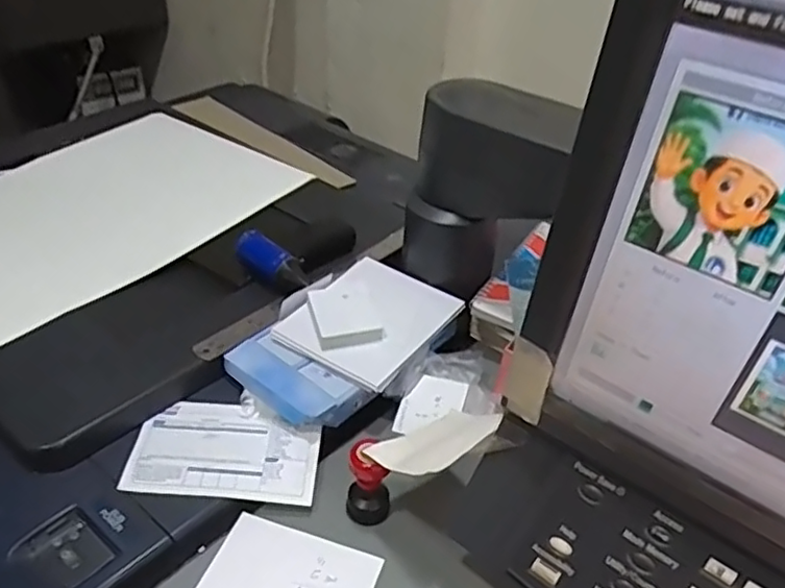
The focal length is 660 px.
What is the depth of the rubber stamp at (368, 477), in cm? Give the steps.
Edges: (368, 438), (368, 526)
Actual size ≈ 7.3 cm
Size in the image = 526 - 438 = 88 px
Depth = focal length · actual size / size in the image = 660 · 7.3 / 88 = 54.8 cm
